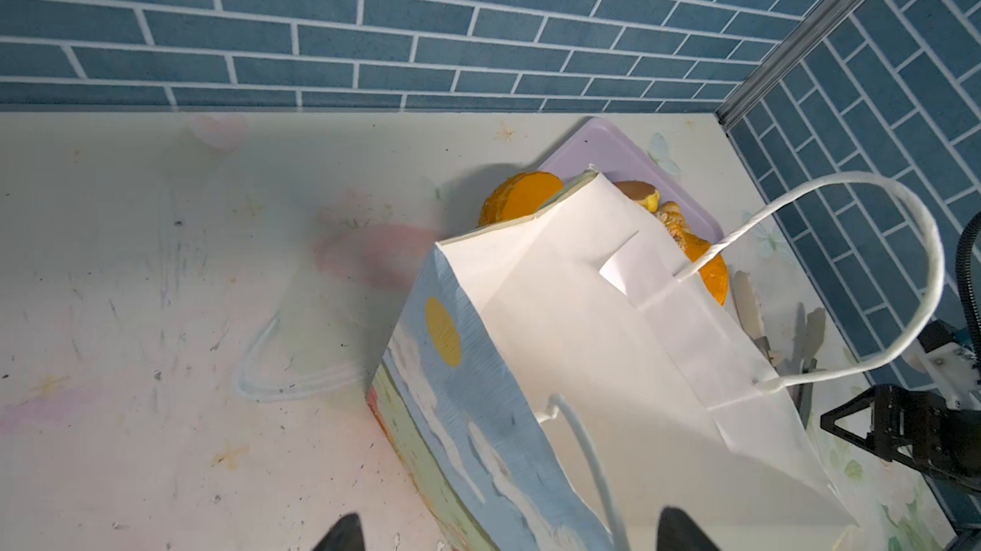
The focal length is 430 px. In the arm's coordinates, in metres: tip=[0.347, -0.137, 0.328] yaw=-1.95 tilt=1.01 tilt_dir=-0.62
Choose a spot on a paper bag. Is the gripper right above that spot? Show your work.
Paper bag: at (464, 382)
Going straight down, the gripper lands at: (365, 535)
Error right in the picture ≈ 0.014 m
Error up in the picture ≈ 0.056 m
Picture right, in the arm's axes = (cos(yaw), sin(yaw)) = (cos(-1.95), sin(-1.95)) = (-0.370, -0.929)
Picture up, in the arm's axes = (-sin(yaw), cos(yaw)) = (0.929, -0.370)
Move = error right × picture right + error up × picture up = 0.014 × (-0.370, -0.929) + 0.056 × (0.929, -0.370) = (0.047, -0.034) m
Goal = tip + move = (0.347, -0.137) + (0.047, -0.034) = (0.394, -0.171) m
Distance to move = √(0.047² + (-0.034)²) = 0.058 m
Lined up (within 0.02 m)? 0.058 ≥ 0.02, so no
